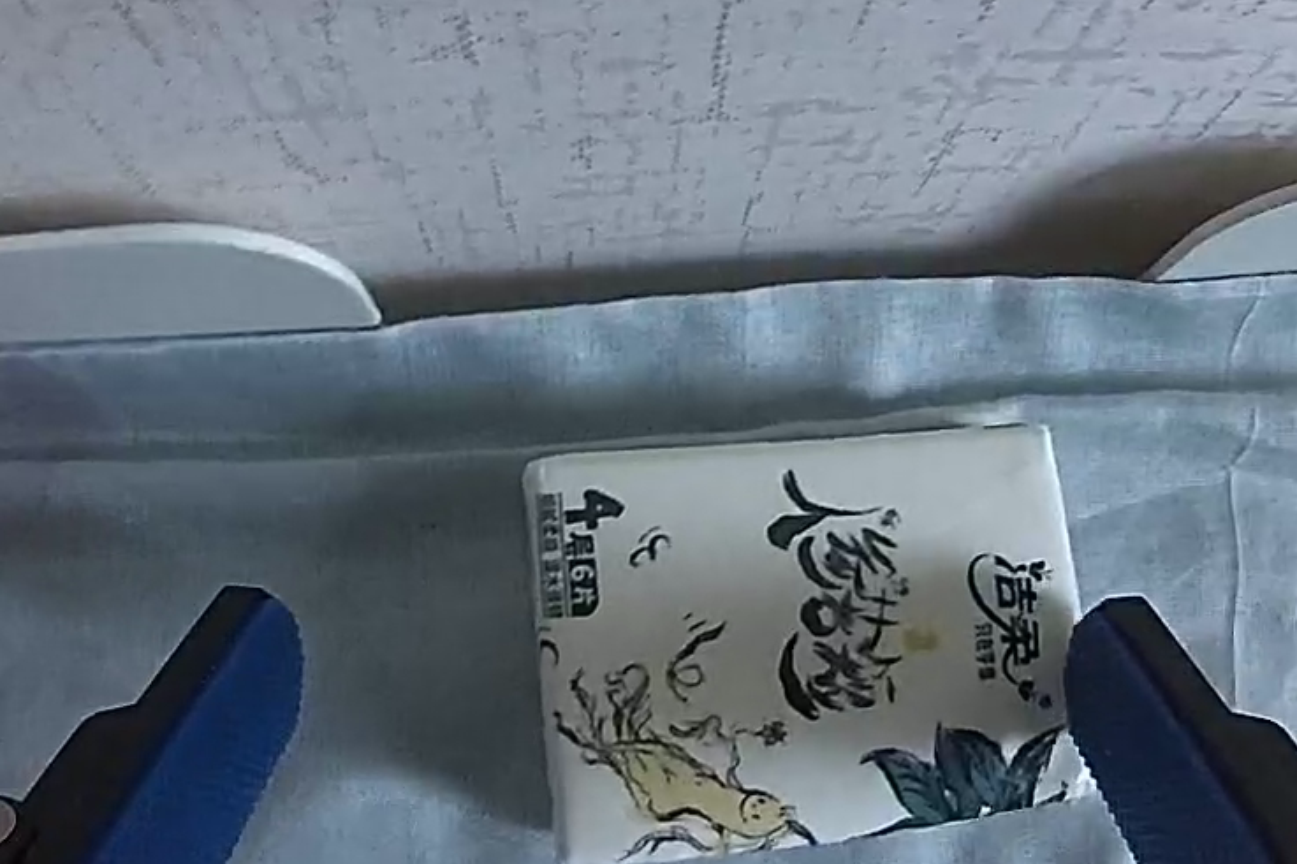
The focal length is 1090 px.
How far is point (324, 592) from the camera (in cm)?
14.7
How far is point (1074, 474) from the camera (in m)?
0.154
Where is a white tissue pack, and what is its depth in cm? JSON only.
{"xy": [808, 639], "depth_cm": 11.2}
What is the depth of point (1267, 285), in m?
0.158
